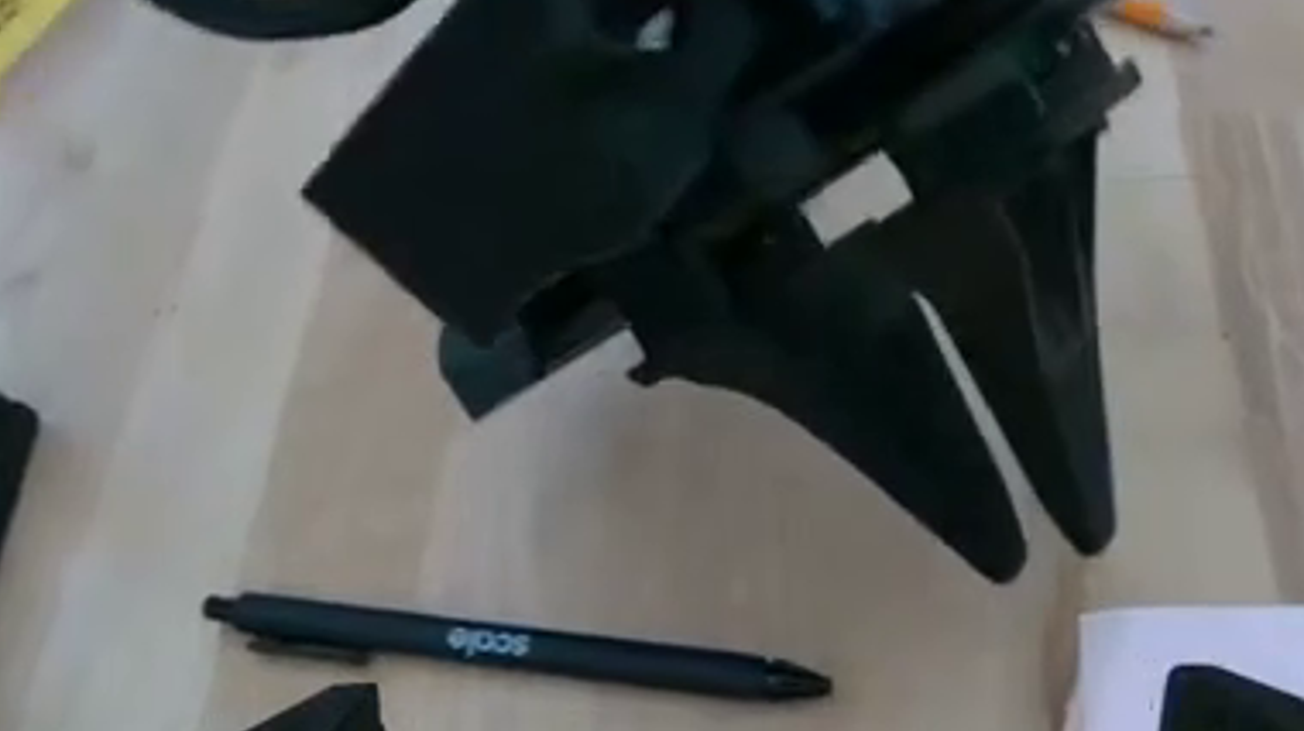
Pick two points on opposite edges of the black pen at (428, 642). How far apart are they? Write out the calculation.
Real size ≈ 14.5 cm
Endpoints: (206, 615), (829, 692)
Size in pixels = √((829 − 206)² + (692 − 615)²) = 628 px
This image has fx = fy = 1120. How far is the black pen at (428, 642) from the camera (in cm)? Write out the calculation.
Depth = focal length × real size ÷ size in pixels = 1120 × 14.5 ÷ 628 = 25.9 cm
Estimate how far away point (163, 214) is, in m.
0.339
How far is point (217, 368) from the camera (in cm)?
30.4
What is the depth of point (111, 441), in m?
0.298
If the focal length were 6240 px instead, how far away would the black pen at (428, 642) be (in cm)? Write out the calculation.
Depth = focal length × real size ÷ size in pixels = 6240 × 14.5 ÷ 628 = 144.1 cm
